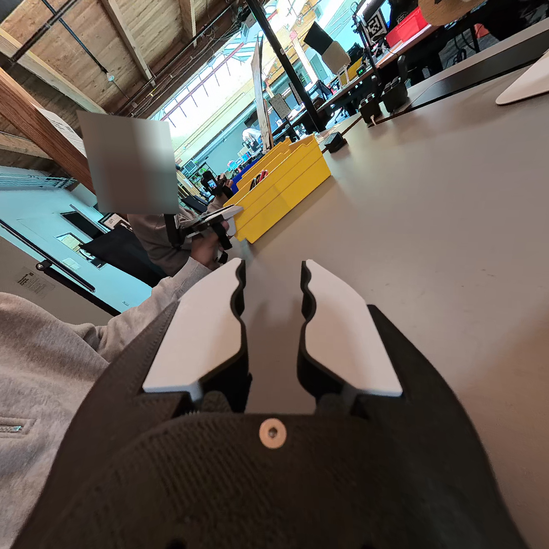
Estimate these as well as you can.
### Need the closer of the small black box located at <334, 141> and the bin located at <285, 190> to the camera. Tell me briefly.
Pretty sure it's the bin.

### What distance separates the surface at <145, 379> from the camera? No need to be exact. Tell me briefly.
It's 0.06 m away.

### How far does the camera sit from the surface at <65, 103>? No need to be exact. Tell me briefly.
It's 3.93 m away.

### I need to know: is the surface at <186, 451> nearer the camera than the surface at <27, 258> is? (Y/N)
Y

### The surface at <536, 405> is it farther from camera than the surface at <516, 274>? (Y/N)
N

### camera to the surface at <93, 338> distance pls
No need to be exact. Tell me briefly.
Approximately 0.42 m.

### How much distance lies between the small black box located at <334, 141> and the bin located at <285, 190>, point to point? No need to be exact. Tell me briefly.
roughly 0.30 m

